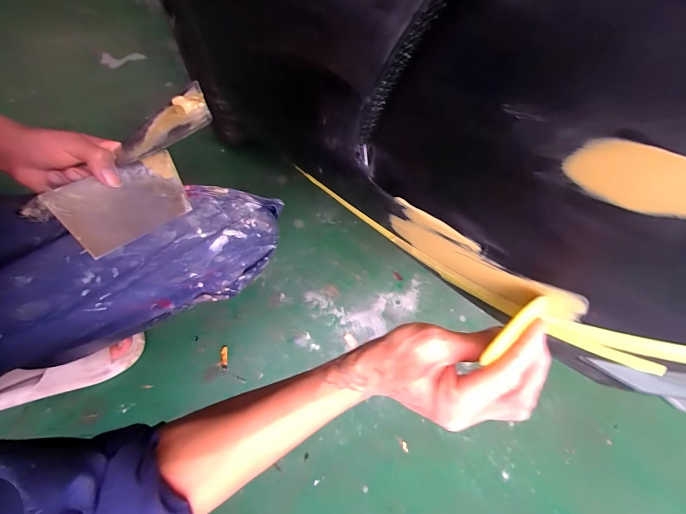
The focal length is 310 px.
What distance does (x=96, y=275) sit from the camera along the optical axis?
34.0 centimetres

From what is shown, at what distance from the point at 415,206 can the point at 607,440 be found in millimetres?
556

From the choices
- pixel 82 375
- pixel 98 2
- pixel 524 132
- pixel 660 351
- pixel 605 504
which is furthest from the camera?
pixel 98 2

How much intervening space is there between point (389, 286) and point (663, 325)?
0.469 meters

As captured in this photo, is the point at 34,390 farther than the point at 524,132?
Yes

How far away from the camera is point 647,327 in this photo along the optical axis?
19.8cm

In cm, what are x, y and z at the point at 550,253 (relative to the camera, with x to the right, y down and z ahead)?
(13.0, -0.2, 19.7)

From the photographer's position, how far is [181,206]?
1.194 feet

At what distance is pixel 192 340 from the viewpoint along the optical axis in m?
0.591

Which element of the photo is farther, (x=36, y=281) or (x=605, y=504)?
(x=605, y=504)

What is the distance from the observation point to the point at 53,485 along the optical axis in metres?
0.196

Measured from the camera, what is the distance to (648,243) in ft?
0.487

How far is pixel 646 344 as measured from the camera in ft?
0.695

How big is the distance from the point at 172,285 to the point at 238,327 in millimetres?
237

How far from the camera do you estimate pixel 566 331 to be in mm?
245

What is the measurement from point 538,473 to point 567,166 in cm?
54.1

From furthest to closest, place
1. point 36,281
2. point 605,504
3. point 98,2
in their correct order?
1. point 98,2
2. point 605,504
3. point 36,281

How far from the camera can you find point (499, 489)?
0.477 metres

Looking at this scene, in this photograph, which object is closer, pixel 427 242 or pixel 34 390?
pixel 427 242

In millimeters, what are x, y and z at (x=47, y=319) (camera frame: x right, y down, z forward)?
(-296, 63, 316)

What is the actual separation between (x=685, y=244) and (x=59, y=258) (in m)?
0.479

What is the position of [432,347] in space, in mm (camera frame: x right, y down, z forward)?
(66, 67, 233)

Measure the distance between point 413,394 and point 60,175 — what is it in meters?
0.394
